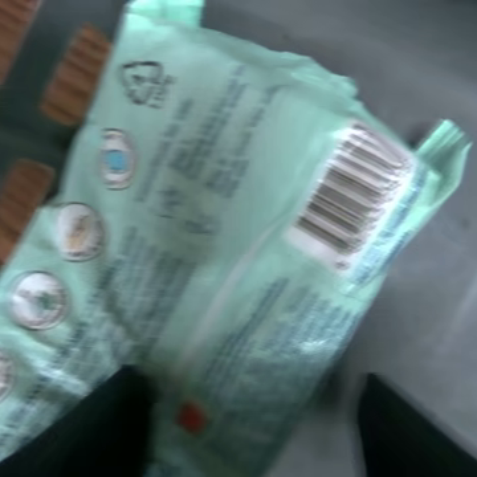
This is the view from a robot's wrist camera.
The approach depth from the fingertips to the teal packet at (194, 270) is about 8 millimeters.
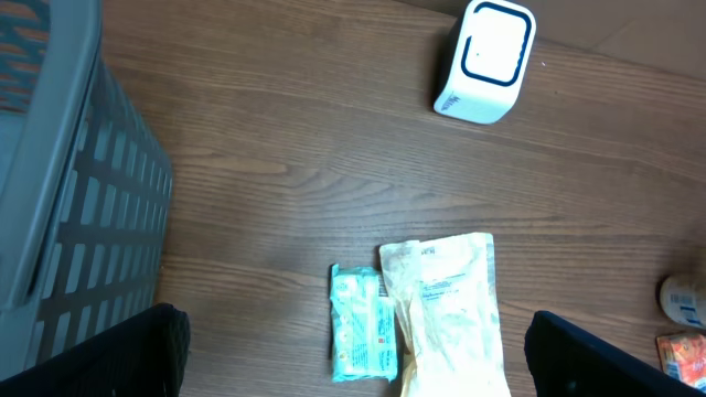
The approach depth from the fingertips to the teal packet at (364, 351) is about 205 millimeters.
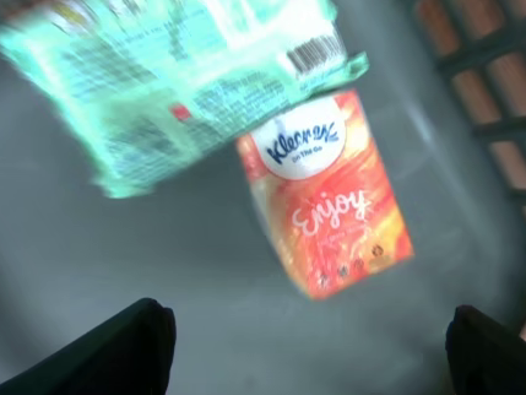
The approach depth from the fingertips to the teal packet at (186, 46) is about 88 millimeters.
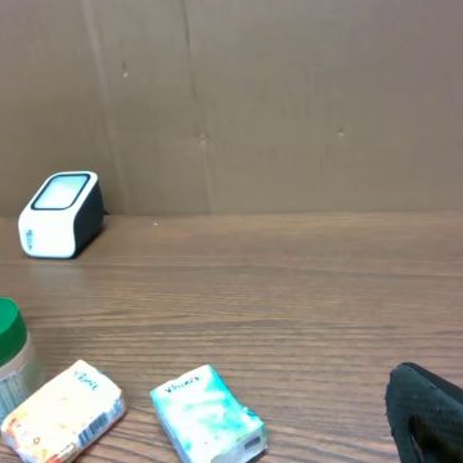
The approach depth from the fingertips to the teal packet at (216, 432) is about 116 millimeters.
